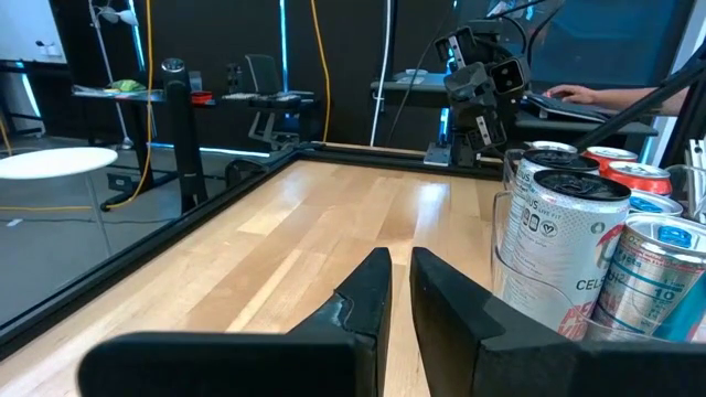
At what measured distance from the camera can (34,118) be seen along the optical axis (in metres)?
4.572

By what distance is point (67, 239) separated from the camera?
2321 millimetres

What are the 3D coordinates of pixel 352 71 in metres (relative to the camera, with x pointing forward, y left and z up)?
(2.825, 0.031, 1.041)

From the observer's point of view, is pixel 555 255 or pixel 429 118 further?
pixel 429 118

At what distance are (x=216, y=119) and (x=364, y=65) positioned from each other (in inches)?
70.55

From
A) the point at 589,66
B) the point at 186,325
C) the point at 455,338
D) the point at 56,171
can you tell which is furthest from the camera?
the point at 589,66

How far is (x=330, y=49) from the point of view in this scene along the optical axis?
2.800 metres

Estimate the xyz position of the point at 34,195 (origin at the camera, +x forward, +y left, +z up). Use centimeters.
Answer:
(297.0, 270.3, 5.8)

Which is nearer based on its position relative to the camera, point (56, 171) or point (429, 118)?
point (429, 118)

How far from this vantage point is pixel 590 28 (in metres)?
2.748

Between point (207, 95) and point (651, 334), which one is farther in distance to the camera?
point (207, 95)

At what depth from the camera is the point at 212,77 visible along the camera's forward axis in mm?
2934

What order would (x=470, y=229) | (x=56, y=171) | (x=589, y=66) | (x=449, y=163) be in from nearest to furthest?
1. (x=470, y=229)
2. (x=449, y=163)
3. (x=56, y=171)
4. (x=589, y=66)

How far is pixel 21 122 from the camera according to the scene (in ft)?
15.115

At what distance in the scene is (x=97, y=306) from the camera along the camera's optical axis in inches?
13.39

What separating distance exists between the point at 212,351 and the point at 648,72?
146.40 inches

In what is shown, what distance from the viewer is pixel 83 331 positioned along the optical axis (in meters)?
0.310

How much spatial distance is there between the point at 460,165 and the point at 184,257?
1.834 feet

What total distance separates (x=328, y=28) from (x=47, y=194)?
273.4 cm

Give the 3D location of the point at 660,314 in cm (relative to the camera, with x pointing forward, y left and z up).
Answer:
(20.2, -17.4, -6.4)

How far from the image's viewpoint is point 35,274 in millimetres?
1962

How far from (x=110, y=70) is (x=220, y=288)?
4.869m

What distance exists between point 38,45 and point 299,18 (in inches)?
143.34
